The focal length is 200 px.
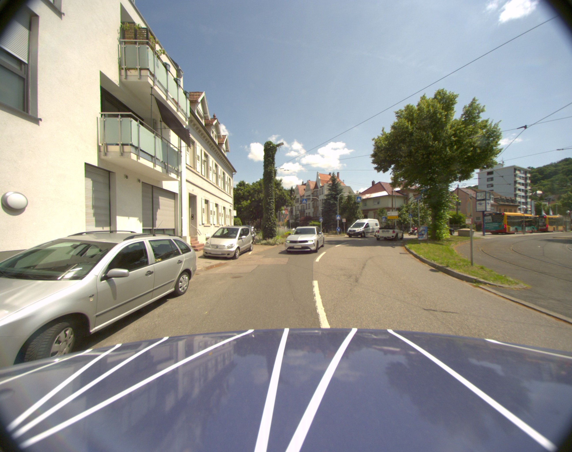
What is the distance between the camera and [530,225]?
31443mm

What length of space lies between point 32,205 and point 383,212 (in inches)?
1601

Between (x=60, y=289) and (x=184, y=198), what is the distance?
9.95 meters

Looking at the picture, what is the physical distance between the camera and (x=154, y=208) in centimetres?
924

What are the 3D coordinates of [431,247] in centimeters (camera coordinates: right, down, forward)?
(855, 111, 1189)

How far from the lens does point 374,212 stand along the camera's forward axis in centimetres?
4132

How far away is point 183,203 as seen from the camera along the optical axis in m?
11.6

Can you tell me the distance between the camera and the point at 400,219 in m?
36.6

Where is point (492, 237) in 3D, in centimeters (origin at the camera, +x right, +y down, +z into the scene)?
(2278, 98, 2232)

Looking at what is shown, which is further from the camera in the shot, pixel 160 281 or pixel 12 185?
pixel 12 185

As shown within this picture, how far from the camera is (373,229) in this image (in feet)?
79.0

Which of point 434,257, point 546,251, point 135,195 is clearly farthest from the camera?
point 546,251

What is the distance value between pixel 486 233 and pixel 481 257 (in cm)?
2480

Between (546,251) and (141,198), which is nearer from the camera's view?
(141,198)

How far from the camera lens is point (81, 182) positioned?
5.79 metres

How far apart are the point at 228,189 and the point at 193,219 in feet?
30.4

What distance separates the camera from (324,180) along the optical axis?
2562 inches

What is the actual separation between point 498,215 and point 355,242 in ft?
89.1

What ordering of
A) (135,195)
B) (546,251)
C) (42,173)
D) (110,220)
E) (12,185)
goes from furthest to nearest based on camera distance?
1. (546,251)
2. (135,195)
3. (110,220)
4. (42,173)
5. (12,185)

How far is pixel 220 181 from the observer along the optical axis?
19.1 metres

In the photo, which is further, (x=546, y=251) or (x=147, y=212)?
(x=546, y=251)

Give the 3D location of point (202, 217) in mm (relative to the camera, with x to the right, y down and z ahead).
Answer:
(-6079, -801, 14495)

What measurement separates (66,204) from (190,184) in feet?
25.0
